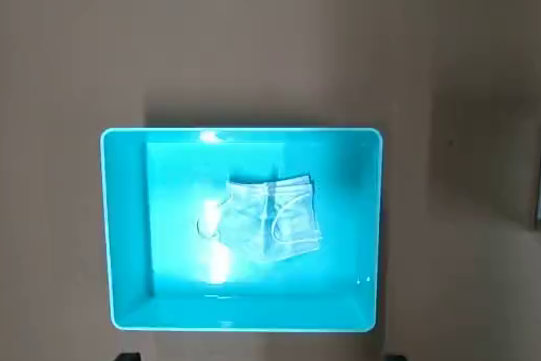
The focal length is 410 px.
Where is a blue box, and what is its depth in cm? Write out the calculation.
Pixel: (127, 233)
Endpoints: (104, 230), (380, 230)
Apparent size = 380 - 104 = 276 px
Physical size ≈ 32.5 cm
Distance = focal length × physical size / apparent size = 410 × 32.5 / 276 = 48.3 cm
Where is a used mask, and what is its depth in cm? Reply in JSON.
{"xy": [265, 216], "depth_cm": 57.4}
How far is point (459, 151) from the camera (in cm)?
56.4
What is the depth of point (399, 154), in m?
0.57
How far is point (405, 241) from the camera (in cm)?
58.3
